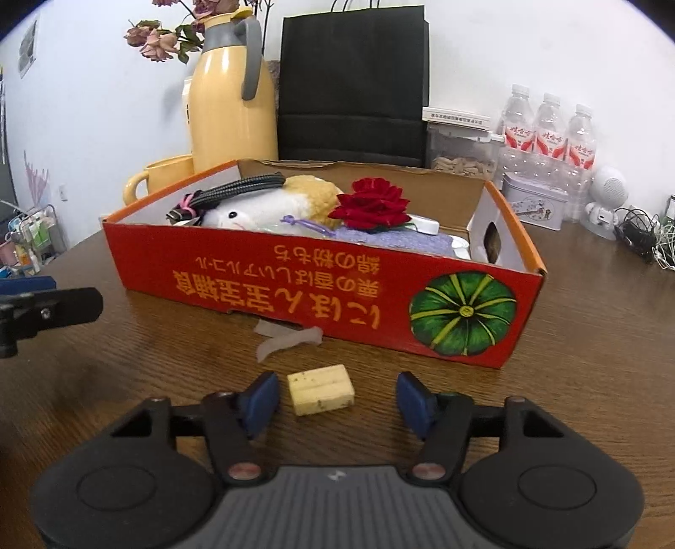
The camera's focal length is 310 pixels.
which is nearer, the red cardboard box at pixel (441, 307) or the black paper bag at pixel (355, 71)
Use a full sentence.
Of the red cardboard box at pixel (441, 307) and the black paper bag at pixel (355, 71), the camera is closer to the red cardboard box.
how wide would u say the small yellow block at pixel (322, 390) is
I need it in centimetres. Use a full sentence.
The span of the small yellow block at pixel (322, 390) from edge to edge is 3.1 centimetres.
